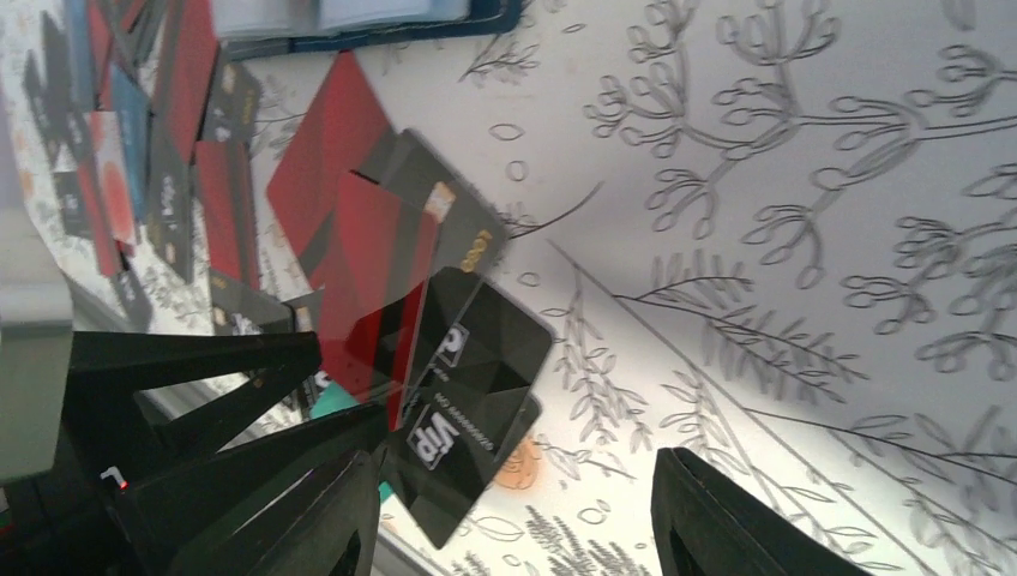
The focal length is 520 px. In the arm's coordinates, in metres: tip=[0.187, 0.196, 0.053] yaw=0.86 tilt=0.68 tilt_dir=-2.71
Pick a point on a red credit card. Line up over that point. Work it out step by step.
Red credit card: at (375, 264)
Going straight down, the gripper lands at: (634, 395)
Error right in the image ≈ -0.101 m
Error up in the image ≈ 0.028 m
Image right, in the arm's axes = (cos(yaw), sin(yaw)) = (cos(0.86), sin(0.86)) = (0.652, 0.758)
Image up, in the arm's axes = (-sin(yaw), cos(yaw)) = (-0.758, 0.652)
Move = error right × image right + error up × image up = -0.101 × (0.652, 0.758) + 0.028 × (-0.758, 0.652) = (-0.087, -0.058) m
Goal = tip + move = (0.187, 0.196) + (-0.087, -0.058) = (0.100, 0.138) m
Length of the move = √((-0.087)² + (-0.058)²) = 0.105 m
Lined up before the move (within 0.02 m)? 0.105 ≥ 0.02, so no
